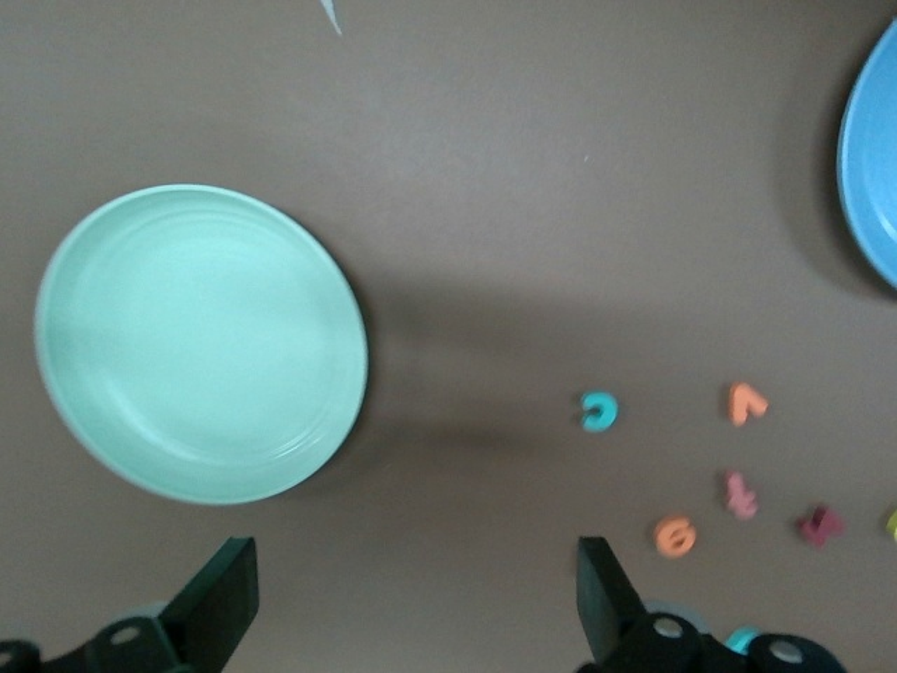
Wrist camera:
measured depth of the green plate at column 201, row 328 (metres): 0.341
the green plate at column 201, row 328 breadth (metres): 0.198
